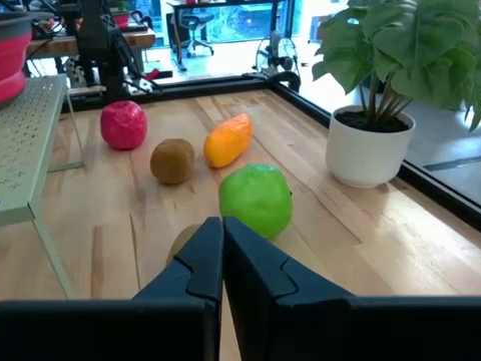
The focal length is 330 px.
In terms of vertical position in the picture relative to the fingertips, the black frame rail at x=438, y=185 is further up.
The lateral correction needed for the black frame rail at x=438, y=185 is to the right.
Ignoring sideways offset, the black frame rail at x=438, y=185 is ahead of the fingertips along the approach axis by 27 centimeters.
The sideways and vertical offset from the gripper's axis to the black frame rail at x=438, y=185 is 28 centimeters right and 9 centimeters down.
